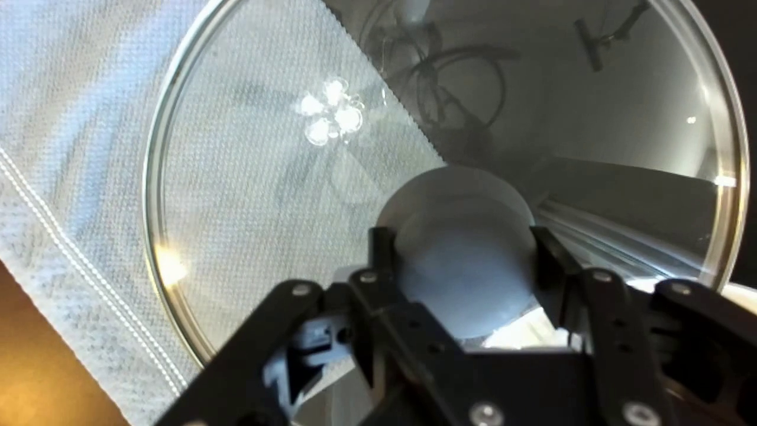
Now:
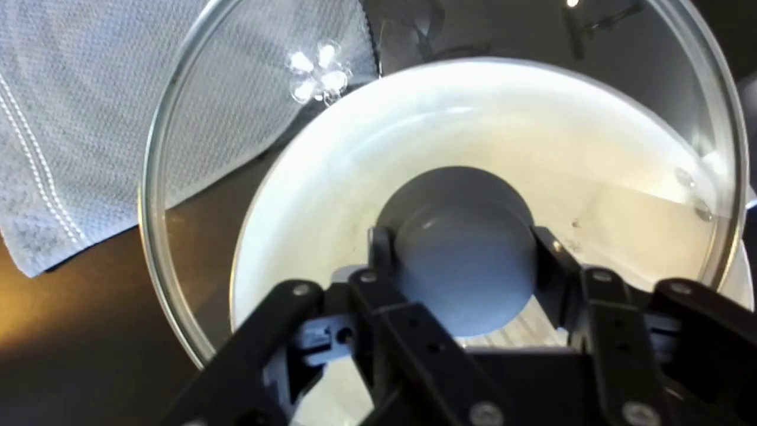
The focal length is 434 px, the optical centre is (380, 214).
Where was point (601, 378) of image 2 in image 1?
on the gripper
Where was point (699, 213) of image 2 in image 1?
out of view
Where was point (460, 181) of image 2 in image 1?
moved
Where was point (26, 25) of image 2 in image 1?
[135, 248]
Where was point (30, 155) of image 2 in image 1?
[160, 368]
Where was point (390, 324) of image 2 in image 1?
on the gripper
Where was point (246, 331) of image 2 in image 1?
on the gripper
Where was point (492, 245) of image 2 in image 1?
moved
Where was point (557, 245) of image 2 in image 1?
moved
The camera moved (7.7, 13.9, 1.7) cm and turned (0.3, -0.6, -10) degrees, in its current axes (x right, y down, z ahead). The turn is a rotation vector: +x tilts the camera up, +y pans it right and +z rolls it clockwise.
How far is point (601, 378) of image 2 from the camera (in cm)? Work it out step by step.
Match in image 1: it moves with the camera, so can't triangulate
Depth ≈ 7.9 cm
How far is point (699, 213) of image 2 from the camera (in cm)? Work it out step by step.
Match in image 1: out of view, so can't triangulate
Depth ≈ 19.8 cm
